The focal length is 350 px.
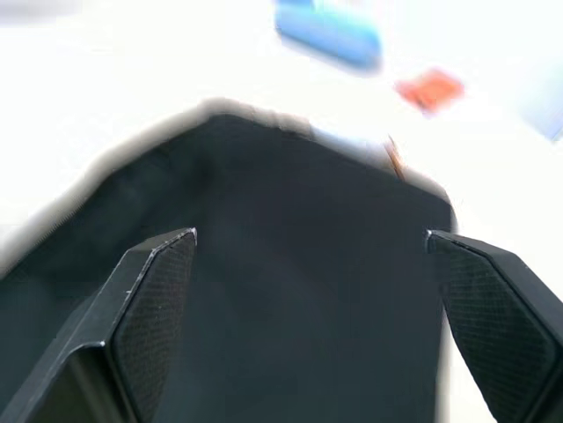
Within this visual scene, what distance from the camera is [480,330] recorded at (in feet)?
0.251

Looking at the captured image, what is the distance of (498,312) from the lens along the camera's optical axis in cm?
7.0

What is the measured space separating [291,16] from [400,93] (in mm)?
223

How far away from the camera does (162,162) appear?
292mm

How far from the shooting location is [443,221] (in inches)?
12.26

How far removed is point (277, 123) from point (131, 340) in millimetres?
336

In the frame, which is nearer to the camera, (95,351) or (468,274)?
(95,351)

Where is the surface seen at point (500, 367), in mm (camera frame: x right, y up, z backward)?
(44, -32, -70)

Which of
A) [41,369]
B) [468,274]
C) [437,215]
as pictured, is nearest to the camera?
[41,369]

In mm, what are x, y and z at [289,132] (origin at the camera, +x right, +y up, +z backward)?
(7, 80, -367)

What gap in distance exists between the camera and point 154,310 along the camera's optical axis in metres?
0.071

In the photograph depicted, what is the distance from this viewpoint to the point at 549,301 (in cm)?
6.4

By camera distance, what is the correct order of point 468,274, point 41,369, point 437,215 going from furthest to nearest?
1. point 437,215
2. point 468,274
3. point 41,369

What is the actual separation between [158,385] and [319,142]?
0.319 m

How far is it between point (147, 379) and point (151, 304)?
0.56 inches

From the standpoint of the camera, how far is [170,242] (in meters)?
0.083

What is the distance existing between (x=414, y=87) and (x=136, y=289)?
0.581m

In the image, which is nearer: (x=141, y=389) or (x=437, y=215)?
(x=141, y=389)

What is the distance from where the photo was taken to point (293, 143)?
0.354 meters

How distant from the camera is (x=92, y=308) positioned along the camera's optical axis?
0.062 m

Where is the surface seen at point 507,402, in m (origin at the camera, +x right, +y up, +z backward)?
(0.044, -0.038, -0.067)

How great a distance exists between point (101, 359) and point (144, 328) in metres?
0.011
